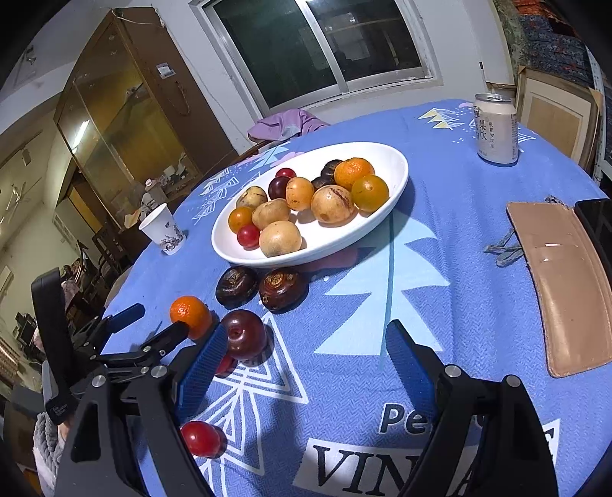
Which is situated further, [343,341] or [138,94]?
[138,94]

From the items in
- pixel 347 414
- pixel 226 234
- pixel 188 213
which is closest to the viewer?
pixel 347 414

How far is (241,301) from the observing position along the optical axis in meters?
0.233

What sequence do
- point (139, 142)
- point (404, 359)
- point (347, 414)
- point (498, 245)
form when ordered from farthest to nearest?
1. point (139, 142)
2. point (498, 245)
3. point (347, 414)
4. point (404, 359)

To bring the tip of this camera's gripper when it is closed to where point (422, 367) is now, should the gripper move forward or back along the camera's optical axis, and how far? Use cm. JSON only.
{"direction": "back", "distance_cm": 5.5}

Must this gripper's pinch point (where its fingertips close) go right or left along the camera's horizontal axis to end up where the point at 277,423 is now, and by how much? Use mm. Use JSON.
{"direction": "left", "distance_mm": 21}

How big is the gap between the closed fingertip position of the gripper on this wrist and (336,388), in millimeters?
51

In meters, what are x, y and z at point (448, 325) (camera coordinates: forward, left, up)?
(0.132, -0.093, -0.043)

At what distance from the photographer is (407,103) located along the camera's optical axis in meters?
1.028

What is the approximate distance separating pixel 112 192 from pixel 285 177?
6.352ft

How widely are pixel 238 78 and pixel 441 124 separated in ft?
4.498

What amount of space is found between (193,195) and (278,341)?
0.616 m

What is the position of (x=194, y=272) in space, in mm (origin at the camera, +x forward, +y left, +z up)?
(313, 162, -17)

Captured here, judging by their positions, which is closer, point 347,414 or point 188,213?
point 347,414

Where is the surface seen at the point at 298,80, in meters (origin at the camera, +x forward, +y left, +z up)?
(1.162, 0.056, 1.138)

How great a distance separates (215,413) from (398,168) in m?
0.302

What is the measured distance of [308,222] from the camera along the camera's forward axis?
0.264m

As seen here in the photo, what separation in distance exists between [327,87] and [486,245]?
1.462m

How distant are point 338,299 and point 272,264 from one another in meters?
0.062

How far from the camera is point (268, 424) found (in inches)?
5.26

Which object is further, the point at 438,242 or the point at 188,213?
the point at 188,213

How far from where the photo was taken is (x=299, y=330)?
183 millimetres

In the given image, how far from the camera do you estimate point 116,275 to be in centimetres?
159.5

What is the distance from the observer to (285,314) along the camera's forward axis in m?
0.198

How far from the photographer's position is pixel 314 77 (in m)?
1.129

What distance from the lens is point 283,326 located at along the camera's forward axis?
191 mm

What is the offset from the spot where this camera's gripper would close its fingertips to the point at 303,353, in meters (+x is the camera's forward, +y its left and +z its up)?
(0.038, 0.004, -0.032)
